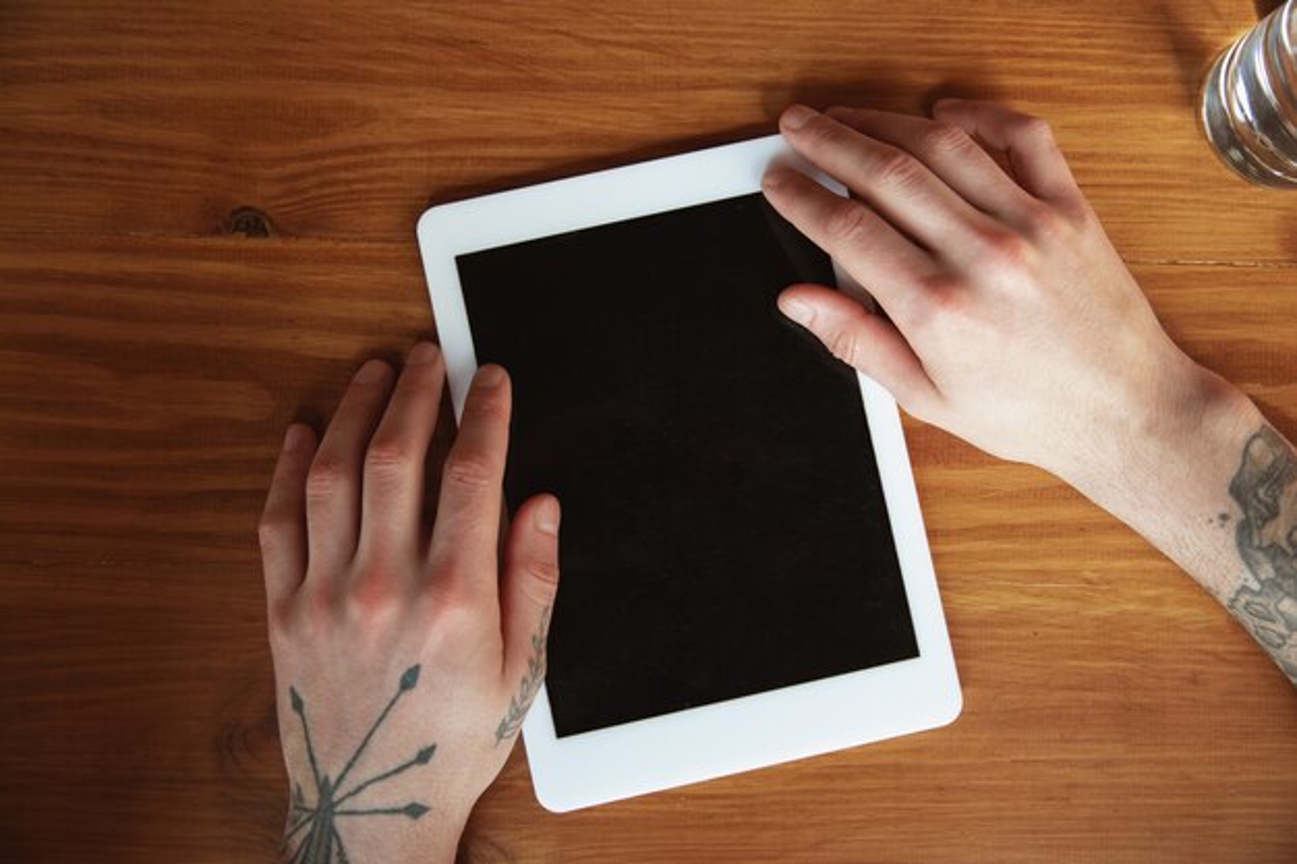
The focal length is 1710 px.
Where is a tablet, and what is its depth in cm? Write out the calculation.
Position in the image: (693, 479)
Endpoints: (587, 175), (792, 759)
Span in pixels = √((792 - 587)² + (759 - 175)²) = 619 px
Physical span ≈ 24.2 cm
Distance from the camera = focal length · physical span / span in pixels = 1710 · 24.2 / 619 = 66.9 cm
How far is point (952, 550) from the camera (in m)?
0.683
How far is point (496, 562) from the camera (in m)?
0.656
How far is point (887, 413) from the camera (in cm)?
67.2
